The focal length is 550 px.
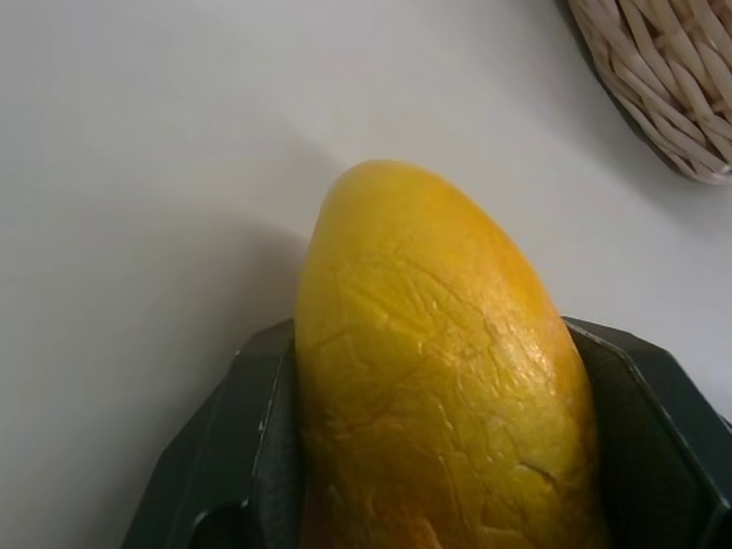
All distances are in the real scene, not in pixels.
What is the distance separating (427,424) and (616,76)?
20.1cm

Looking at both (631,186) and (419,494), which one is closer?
(419,494)

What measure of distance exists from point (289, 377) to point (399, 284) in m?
0.019

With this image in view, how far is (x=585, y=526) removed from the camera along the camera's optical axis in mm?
64

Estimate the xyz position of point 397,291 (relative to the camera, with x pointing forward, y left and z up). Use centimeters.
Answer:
(6.9, -0.4, -0.2)

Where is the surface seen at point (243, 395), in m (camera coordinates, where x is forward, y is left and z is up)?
(0.066, 0.015, -0.015)

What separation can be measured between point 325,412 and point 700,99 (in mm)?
207

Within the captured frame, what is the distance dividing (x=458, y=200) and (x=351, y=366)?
3.1cm

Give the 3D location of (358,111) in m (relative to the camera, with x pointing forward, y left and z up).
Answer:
(0.132, 0.002, 0.039)

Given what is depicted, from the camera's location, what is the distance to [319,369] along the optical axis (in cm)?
7.0

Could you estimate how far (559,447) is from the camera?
6.5 cm

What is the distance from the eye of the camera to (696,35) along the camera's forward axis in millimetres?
193

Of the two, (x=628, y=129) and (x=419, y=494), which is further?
(x=628, y=129)

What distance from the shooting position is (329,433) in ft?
0.228

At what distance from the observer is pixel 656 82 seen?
210 mm

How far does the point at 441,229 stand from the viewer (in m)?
0.075

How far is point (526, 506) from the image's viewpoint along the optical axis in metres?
0.062

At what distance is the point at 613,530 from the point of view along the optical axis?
0.067 m

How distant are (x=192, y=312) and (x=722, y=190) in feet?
0.844

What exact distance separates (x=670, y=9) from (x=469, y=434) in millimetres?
197

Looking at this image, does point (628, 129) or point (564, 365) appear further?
point (628, 129)
